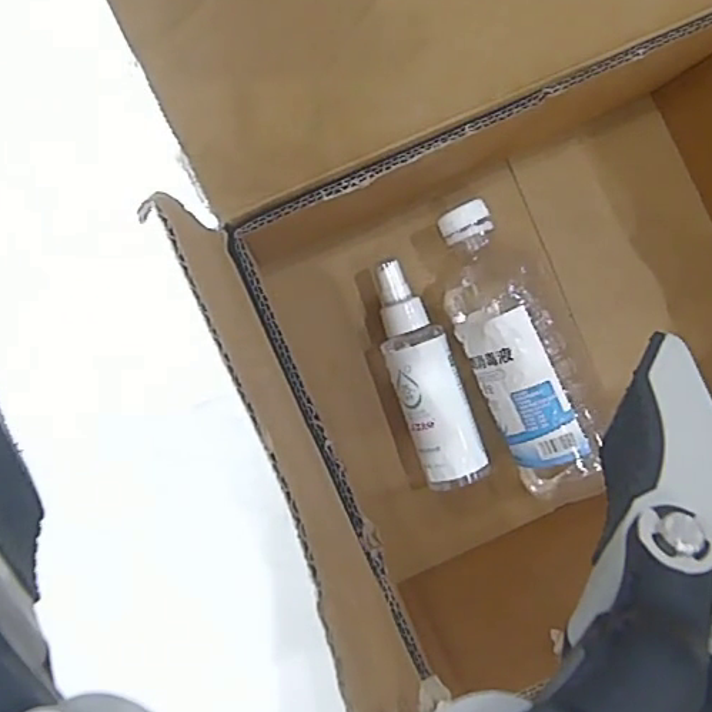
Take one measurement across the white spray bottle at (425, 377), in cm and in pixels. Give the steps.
True span: about 13.9 cm
Endpoints: (385, 261), (462, 483)
Span in the image = sqrt((462 - 385)^2 + (483 - 261)^2) = 235 px
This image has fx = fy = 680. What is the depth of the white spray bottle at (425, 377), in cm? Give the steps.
Depth = focal length * true span / span in the image = 680 * 13.9 / 235 = 40.2 cm
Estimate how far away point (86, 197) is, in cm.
43.8
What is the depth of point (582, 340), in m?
0.44
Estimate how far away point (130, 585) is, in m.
0.43
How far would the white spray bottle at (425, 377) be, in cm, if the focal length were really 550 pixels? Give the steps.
Depth = focal length * true span / span in the image = 550 * 13.9 / 235 = 32.5 cm
